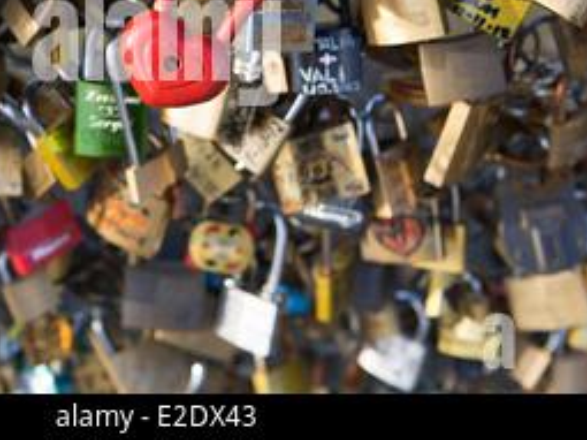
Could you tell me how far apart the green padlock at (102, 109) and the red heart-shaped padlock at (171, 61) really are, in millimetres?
188 mm
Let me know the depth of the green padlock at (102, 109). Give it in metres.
1.048 m
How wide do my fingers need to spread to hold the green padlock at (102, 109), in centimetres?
3.2 cm
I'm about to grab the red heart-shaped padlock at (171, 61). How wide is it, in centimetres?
4.4 cm
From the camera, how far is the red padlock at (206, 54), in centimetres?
86.4 cm
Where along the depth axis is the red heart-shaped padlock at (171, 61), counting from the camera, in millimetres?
863 mm
